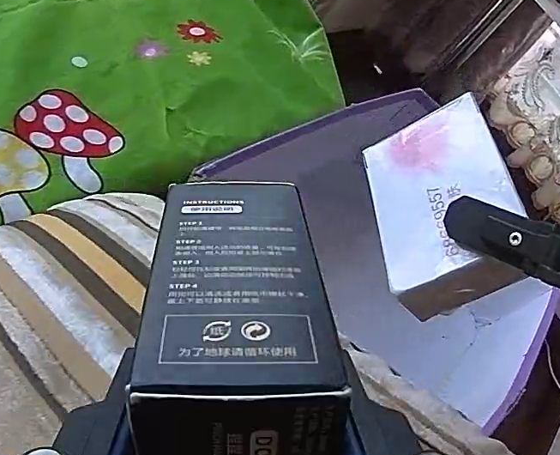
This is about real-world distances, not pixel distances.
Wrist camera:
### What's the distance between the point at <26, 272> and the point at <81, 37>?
21.8 cm or so.

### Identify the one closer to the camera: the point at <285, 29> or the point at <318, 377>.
The nearer one is the point at <318, 377>.

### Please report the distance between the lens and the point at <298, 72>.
The point at <298, 72> sits about 40.8 cm away.

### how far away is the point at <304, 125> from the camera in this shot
Estimated at 36.9 cm.

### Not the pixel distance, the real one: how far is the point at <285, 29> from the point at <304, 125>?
Roughly 12.8 cm in a straight line.

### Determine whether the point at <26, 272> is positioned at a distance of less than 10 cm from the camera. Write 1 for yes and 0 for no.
0

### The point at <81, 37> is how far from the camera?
Estimated at 31.9 cm.

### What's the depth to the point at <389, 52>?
The point at <389, 52> sits about 177.6 cm away.

